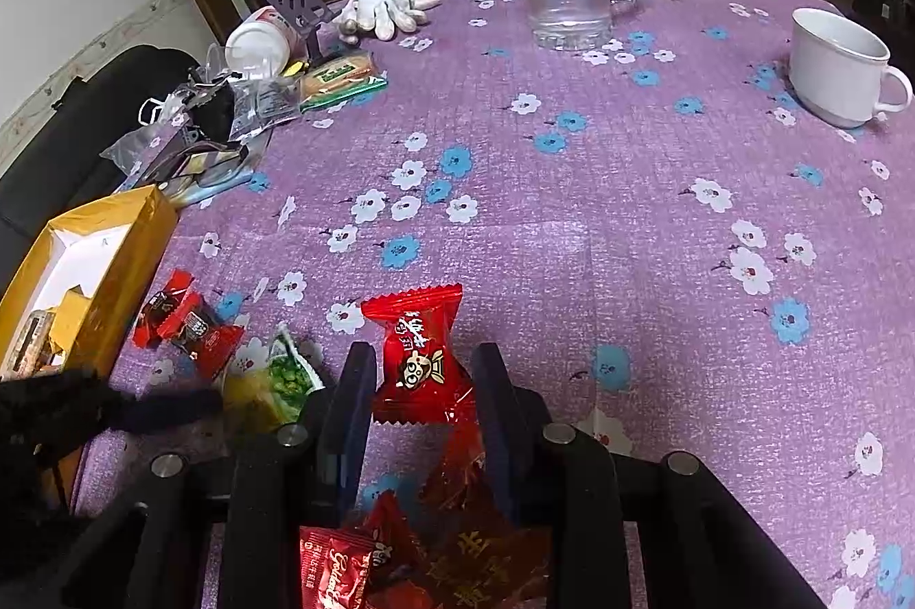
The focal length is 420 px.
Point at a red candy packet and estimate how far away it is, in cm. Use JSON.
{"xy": [427, 385], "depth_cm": 11.6}
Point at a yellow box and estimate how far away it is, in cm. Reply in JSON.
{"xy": [102, 234], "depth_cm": 35.8}
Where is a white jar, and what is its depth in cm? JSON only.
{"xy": [263, 38], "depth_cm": 44.7}
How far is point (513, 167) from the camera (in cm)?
24.3
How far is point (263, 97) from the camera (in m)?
0.36
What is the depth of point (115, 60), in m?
1.12
